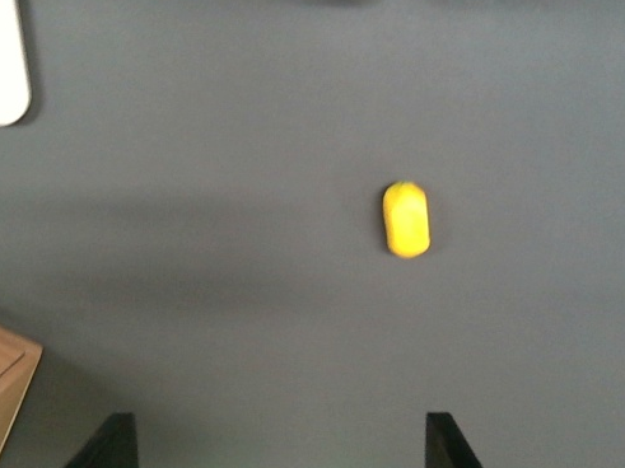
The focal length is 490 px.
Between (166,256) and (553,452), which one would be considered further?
(553,452)

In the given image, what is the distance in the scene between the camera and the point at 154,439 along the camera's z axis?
0.633 m

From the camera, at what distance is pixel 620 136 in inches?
20.55

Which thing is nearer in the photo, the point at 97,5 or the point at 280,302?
the point at 97,5

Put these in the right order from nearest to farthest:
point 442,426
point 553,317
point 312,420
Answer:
point 442,426 < point 553,317 < point 312,420

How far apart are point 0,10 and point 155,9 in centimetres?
15.3

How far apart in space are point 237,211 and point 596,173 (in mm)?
392

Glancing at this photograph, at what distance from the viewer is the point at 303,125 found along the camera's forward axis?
0.517 metres

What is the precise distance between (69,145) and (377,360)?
1.407 ft

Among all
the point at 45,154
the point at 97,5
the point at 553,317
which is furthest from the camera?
the point at 553,317

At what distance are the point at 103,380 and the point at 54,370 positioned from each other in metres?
0.063

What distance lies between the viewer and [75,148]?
522 mm

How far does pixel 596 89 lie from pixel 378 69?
0.225 metres

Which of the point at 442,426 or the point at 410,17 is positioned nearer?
the point at 442,426

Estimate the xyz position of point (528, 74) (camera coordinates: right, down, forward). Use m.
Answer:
(0.219, -0.162, 0.503)

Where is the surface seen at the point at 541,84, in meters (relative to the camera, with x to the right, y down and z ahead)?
(0.233, -0.152, 0.506)

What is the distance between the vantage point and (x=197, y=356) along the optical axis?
597 mm

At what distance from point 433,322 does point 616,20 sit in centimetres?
36.4

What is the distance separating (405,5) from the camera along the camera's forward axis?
48.4 centimetres

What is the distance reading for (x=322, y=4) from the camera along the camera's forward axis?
1.587ft

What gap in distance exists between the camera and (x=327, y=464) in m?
0.646

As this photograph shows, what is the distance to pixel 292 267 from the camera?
0.563 metres

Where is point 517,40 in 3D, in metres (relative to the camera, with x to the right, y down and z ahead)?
(0.203, -0.192, 0.494)
